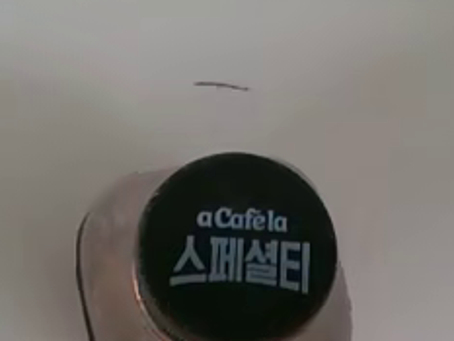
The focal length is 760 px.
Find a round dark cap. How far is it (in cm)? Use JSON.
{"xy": [238, 238], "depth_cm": 14.5}
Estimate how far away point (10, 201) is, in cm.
30.2
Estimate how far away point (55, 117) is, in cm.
31.0
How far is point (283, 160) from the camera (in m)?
0.322
